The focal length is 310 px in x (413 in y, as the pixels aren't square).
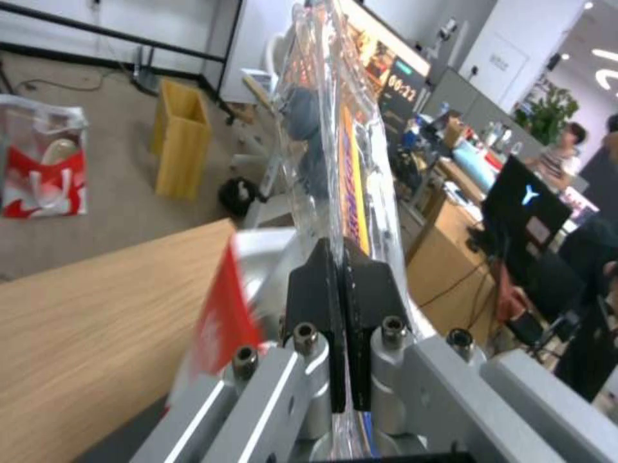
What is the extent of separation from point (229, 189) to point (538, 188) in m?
1.699

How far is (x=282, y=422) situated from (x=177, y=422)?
0.025 m

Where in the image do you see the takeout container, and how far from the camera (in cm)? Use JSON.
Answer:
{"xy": [326, 129], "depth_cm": 13.6}

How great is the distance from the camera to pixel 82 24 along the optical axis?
2.086 meters

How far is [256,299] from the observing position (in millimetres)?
451

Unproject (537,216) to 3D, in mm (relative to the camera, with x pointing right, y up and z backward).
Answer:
(1002, 67, -1344)

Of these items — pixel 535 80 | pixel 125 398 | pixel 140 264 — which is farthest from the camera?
pixel 535 80

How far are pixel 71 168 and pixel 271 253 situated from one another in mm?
1460

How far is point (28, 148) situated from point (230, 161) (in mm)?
1267

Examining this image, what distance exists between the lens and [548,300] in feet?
6.690

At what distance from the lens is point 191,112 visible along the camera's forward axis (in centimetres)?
199.8

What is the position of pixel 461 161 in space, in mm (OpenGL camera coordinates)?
(1193, 433, -2390)

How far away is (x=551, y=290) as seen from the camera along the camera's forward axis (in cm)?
203.2

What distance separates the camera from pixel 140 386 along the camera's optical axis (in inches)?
18.62

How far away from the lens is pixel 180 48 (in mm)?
2600

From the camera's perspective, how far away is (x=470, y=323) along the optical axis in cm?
142.0

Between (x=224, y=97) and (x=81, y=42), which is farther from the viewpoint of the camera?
(x=224, y=97)

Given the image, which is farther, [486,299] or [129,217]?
[129,217]
